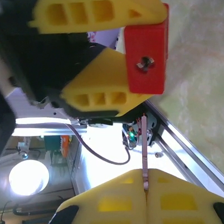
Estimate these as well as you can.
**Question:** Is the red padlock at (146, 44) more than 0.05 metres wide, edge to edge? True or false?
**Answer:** False.

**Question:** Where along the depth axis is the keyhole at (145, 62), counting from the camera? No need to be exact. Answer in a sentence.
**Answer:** Measured from the camera, the keyhole at (145, 62) is 11 centimetres away.

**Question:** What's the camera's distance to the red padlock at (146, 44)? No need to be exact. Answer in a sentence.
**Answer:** The red padlock at (146, 44) appears at a camera distance of 11 centimetres.

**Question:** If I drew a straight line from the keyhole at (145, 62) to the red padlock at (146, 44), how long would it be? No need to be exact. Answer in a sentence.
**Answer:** In the real scene, the keyhole at (145, 62) and the red padlock at (146, 44) are separated by 1 centimetre, point to point.

